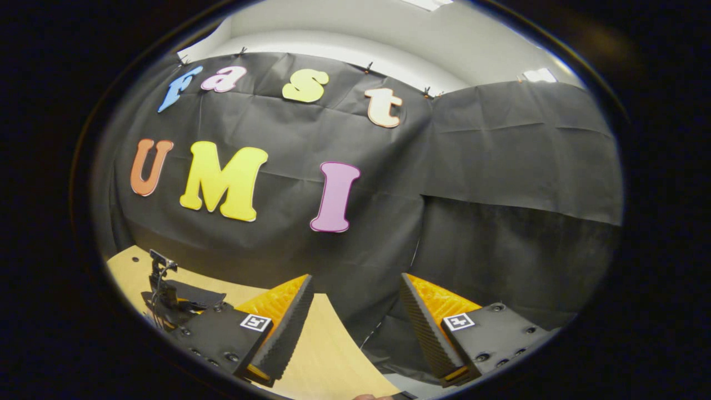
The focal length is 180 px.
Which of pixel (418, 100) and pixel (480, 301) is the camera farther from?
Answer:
Pixel (418, 100)
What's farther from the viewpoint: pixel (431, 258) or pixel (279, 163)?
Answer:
Pixel (431, 258)
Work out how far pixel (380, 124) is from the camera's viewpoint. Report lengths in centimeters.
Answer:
77.9 centimeters
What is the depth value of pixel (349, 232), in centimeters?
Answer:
77.5 centimeters
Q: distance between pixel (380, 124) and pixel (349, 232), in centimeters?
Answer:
60.1 centimeters
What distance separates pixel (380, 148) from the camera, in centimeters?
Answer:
77.4 centimeters
